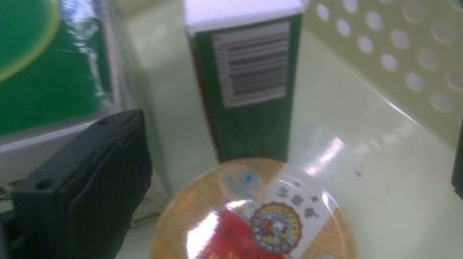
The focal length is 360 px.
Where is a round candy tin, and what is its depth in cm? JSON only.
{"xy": [253, 241], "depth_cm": 12.2}
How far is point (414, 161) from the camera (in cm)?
16.5
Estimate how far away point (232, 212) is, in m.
0.126
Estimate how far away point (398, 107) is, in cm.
18.0
